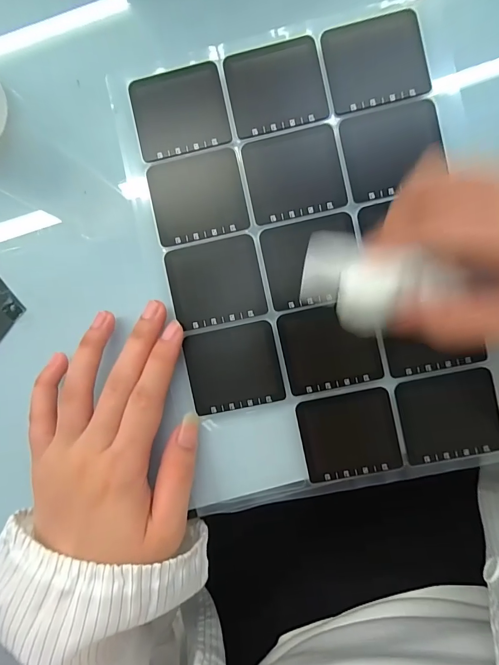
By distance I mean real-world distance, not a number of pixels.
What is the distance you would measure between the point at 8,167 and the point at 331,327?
0.252 meters

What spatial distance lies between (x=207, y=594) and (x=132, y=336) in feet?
0.982

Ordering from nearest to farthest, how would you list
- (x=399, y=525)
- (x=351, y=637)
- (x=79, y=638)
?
(x=79, y=638) → (x=351, y=637) → (x=399, y=525)

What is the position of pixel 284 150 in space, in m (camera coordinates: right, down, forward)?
(0.021, -0.109, 0.215)

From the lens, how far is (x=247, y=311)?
0.720 ft

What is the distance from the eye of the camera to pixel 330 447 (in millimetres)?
218

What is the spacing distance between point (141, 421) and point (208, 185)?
0.474 feet

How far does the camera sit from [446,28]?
366 millimetres

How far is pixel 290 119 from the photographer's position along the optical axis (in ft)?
0.706

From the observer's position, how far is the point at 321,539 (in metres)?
0.357

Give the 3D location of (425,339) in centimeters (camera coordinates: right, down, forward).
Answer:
(9.0, 0.4, 18.5)

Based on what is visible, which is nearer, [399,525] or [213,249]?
[213,249]

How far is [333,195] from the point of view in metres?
0.215

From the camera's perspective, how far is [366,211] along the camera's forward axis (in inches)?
8.41

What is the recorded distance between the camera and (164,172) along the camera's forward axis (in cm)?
22.1

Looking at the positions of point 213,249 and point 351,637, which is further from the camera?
point 351,637

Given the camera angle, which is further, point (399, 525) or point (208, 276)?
point (399, 525)

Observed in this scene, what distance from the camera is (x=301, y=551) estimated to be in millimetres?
353

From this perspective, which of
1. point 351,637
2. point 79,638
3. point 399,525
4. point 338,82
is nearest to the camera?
point 79,638

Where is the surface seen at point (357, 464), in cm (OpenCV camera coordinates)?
(6.4, 7.9, 21.7)

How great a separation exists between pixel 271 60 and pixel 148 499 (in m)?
0.263

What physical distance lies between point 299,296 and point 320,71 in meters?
0.133

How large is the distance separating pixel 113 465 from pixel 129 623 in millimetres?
77
